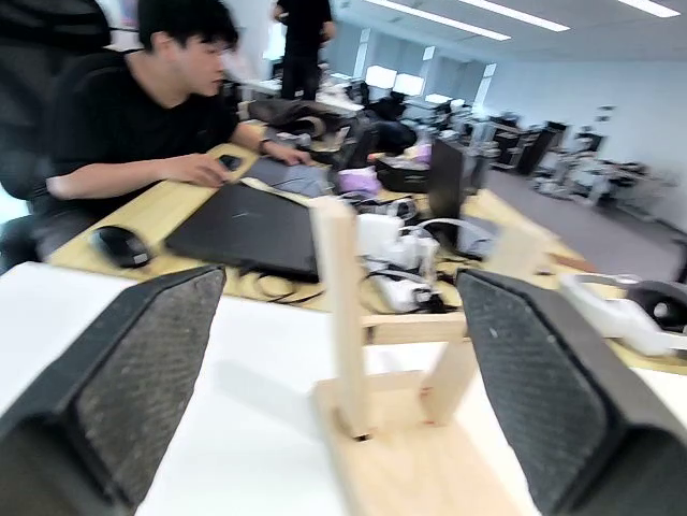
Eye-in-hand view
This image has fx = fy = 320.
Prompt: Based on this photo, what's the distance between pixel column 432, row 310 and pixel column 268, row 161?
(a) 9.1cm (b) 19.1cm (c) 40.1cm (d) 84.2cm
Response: (d)

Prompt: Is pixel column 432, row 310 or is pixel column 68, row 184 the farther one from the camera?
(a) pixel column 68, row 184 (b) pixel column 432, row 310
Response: (a)

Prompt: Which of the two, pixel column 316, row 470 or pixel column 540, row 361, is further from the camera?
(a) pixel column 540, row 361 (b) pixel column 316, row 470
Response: (b)

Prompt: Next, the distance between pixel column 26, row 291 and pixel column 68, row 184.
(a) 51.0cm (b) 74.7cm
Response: (a)

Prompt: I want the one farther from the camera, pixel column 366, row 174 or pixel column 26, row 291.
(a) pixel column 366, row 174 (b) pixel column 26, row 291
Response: (a)

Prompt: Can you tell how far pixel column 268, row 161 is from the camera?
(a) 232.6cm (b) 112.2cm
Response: (b)

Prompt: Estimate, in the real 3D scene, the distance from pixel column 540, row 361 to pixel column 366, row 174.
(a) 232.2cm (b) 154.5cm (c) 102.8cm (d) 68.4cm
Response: (c)

